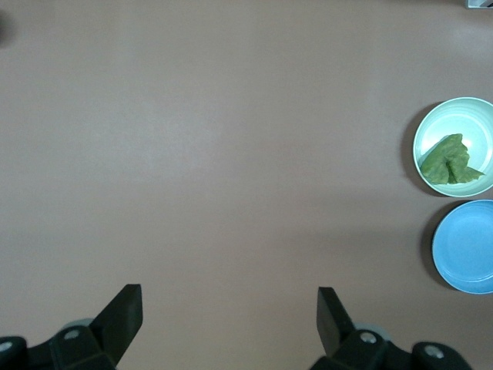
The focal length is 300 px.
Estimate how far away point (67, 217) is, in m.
0.635
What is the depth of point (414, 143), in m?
0.596
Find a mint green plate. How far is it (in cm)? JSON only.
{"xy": [466, 116], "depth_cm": 60.5}
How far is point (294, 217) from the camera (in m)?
0.631
